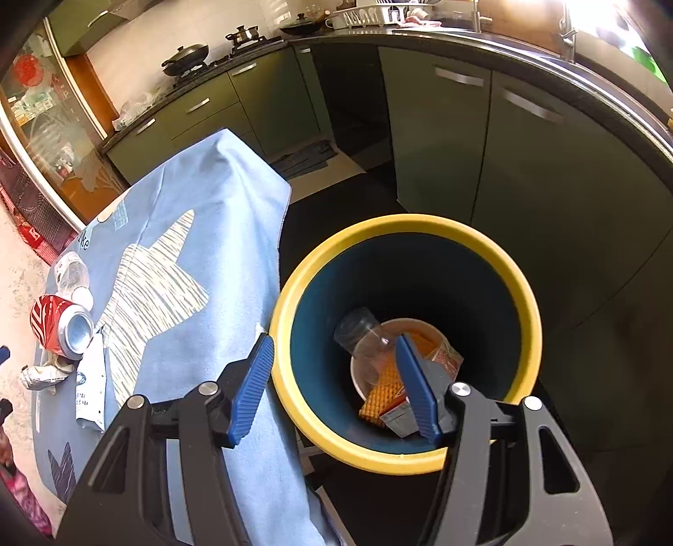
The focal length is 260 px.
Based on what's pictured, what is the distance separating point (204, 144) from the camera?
0.33m

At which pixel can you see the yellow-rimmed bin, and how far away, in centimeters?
(525, 310), 17.1 centimeters

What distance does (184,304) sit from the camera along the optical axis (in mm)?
195

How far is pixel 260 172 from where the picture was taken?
355 mm

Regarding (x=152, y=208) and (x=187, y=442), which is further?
(x=152, y=208)

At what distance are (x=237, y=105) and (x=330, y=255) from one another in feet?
4.70

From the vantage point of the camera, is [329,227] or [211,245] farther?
[329,227]

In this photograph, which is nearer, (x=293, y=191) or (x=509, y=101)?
(x=509, y=101)

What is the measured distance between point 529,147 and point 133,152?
5.813ft

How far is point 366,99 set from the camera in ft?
2.53

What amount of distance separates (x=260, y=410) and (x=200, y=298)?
102mm

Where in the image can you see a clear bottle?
(365,336)

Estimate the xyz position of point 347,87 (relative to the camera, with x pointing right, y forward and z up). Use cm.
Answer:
(5.4, 83.2, 75.1)

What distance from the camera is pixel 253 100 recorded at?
118.8 cm

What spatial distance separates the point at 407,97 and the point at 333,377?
0.70 m

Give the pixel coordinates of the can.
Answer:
[59, 327]

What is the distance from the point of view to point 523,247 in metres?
0.47

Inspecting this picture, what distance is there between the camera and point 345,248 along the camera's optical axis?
0.843 feet

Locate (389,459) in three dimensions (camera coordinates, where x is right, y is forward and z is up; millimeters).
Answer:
(38, 141, -125)

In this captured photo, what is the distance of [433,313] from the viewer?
1.010ft
